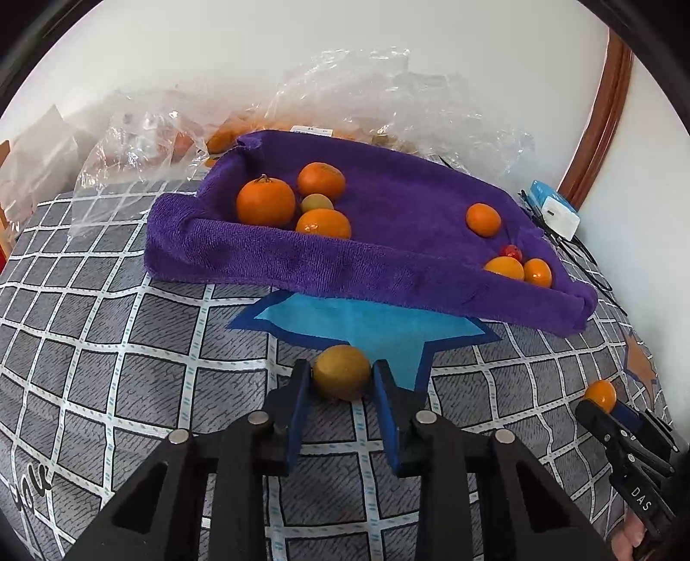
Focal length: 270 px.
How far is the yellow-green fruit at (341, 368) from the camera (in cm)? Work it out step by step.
Physical size ≈ 2.5 cm
Endpoints: (341, 344), (341, 400)
Apparent size = 400 − 344 = 56 px
Depth = focal length × physical size ÷ apparent size = 270 × 2.5 ÷ 56 = 12.1 cm
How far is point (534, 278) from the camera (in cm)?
19.5
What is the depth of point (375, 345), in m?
0.146
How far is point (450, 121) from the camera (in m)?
0.319
